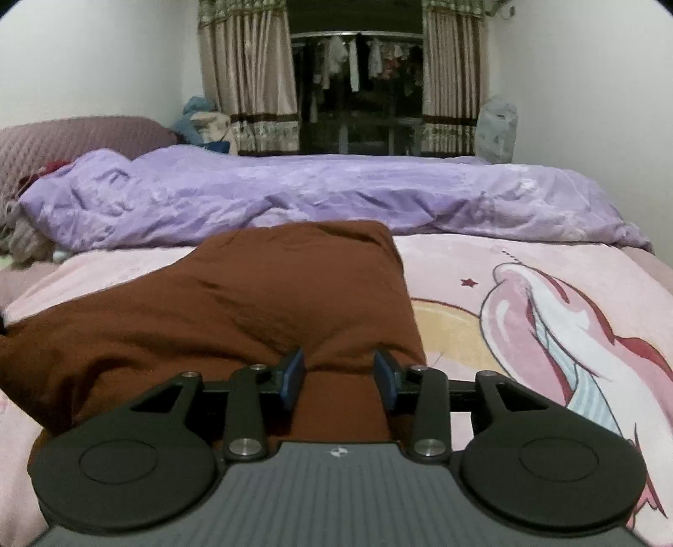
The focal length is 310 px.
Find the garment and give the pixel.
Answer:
[253,307]

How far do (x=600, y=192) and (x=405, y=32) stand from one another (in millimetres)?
2879

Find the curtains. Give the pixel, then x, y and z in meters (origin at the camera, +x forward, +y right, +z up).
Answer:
(248,84), at (2.163, -0.775, 1.677)

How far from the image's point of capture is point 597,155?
1.143 metres

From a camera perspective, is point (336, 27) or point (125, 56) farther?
point (336, 27)

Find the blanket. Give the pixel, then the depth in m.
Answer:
[526,303], 0.361 m

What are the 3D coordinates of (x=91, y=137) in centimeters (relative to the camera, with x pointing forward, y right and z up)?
(120.8, -141.4, 84.2)

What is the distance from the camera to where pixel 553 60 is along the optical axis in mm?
1266

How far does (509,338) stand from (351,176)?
1.868 ft

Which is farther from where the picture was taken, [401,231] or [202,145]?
[202,145]

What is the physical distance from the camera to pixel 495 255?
0.486 meters

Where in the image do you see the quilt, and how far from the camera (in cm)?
[337, 198], 61.5 cm

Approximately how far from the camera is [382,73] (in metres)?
2.698

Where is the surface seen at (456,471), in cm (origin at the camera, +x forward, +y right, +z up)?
(5.2, 2.3, -3.7)

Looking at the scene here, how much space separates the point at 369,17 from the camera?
223.6 cm

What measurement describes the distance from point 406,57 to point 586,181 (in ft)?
9.012

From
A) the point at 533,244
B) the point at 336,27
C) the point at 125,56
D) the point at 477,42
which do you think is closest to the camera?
the point at 533,244

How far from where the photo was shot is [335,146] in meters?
3.319

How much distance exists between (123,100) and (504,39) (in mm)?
3049

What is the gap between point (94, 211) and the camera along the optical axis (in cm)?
70.7

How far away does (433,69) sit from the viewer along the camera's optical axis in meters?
2.132
